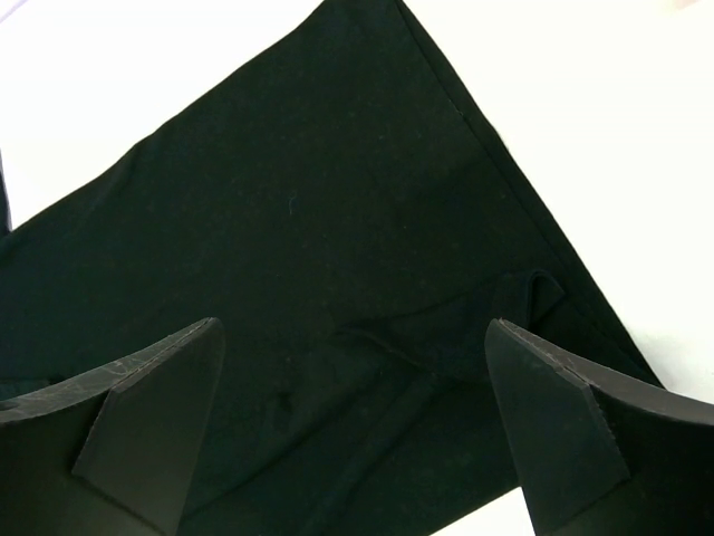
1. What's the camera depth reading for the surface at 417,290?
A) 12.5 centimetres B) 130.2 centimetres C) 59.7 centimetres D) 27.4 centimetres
D
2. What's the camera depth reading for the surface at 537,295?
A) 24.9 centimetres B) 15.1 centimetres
A
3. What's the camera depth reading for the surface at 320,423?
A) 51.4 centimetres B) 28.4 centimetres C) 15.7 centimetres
B
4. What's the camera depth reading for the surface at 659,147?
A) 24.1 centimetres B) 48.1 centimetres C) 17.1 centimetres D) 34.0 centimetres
A
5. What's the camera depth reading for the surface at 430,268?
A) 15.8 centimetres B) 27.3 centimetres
B
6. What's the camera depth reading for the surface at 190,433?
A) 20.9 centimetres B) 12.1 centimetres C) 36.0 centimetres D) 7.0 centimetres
B
